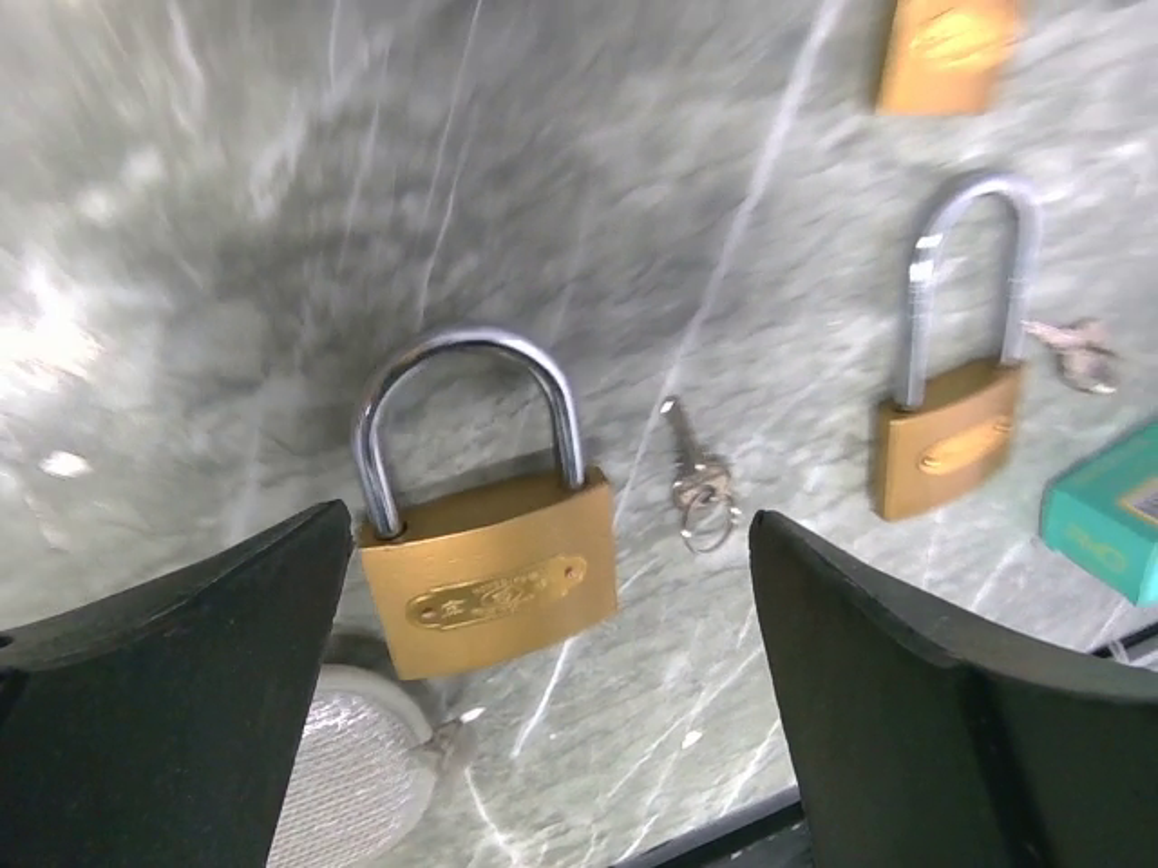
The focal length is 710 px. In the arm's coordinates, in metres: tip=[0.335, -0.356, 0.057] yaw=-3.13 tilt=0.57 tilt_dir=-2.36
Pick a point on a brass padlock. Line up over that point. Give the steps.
Brass padlock: at (496, 570)
Where the gripper would land: (484, 431)
Offset right in the picture ≈ -0.003 m
Offset up in the picture ≈ -0.032 m
Picture right, in the arm's axes = (cos(yaw), sin(yaw)) = (cos(-3.13), sin(-3.13)) = (-1.000, -0.012)
Picture up, in the arm's axes = (-sin(yaw), cos(yaw)) = (0.012, -1.000)
Move = offset right * picture right + offset up * picture up = -0.003 * (-1.000, -0.012) + (-0.032) * (0.012, -1.000) = (0.003, 0.032) m
Target = tip + move = (0.335, -0.356) + (0.003, 0.032) = (0.338, -0.324) m
Distance to move = sqrt(0.003^2 + 0.032^2) = 0.032 m
Lined up before moving (within 0.02 m)? 0.032 >= 0.02, so no
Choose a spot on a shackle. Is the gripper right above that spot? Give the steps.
Shackle: at (500, 342)
Where the gripper would land: (484, 431)
Offset right in the picture ≈ 0.005 m
Offset up in the picture ≈ 0.025 m
Picture right, in the arm's axes = (cos(yaw), sin(yaw)) = (cos(-3.13), sin(-3.13)) = (-1.000, -0.012)
Picture up, in the arm's axes = (-sin(yaw), cos(yaw)) = (0.012, -1.000)
Move = offset right * picture right + offset up * picture up = 0.005 * (-1.000, -0.012) + 0.025 * (0.012, -1.000) = (-0.005, -0.025) m
Target = tip + move = (0.335, -0.356) + (-0.005, -0.025) = (0.330, -0.381) m
Distance to move = sqrt((-0.005)^2 + (-0.025)^2) = 0.025 m
Lined up (within 0.02 m)? 0.025 >= 0.02, so no
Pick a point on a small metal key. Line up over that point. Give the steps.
Small metal key: at (1088, 362)
Where the gripper would land: (484, 431)
Offset right in the picture ≈ 0.241 m
Offset up in the picture ≈ -0.016 m, ignoring height (the point only appears above the landing spot because of the viewpoint)
Picture right, in the arm's axes = (cos(yaw), sin(yaw)) = (cos(-3.13), sin(-3.13)) = (-1.000, -0.012)
Picture up, in the arm's axes = (-sin(yaw), cos(yaw)) = (0.012, -1.000)
Move = offset right * picture right + offset up * picture up = 0.241 * (-1.000, -0.012) + (-0.016) * (0.012, -1.000) = (-0.241, 0.013) m
Target = tip + move = (0.335, -0.356) + (-0.241, 0.013) = (0.094, -0.343) m
Distance to move = sqrt((-0.241)^2 + 0.013^2) = 0.241 m
Lined up before moving (within 0.02 m)? 0.241 >= 0.02, so no
